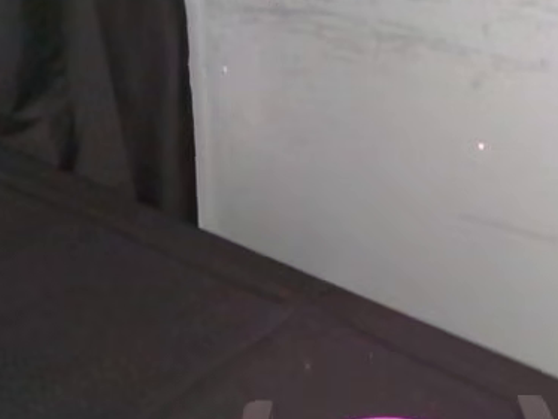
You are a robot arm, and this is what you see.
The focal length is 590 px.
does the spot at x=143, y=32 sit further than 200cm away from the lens Nope.
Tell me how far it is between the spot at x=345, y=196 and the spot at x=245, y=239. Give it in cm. About 22.5cm.
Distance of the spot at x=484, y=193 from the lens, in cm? About 65.7cm.
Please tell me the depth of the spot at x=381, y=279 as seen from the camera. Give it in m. About 0.800m.
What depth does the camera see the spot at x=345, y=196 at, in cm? About 79.6cm.
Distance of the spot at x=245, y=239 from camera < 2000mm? Yep.
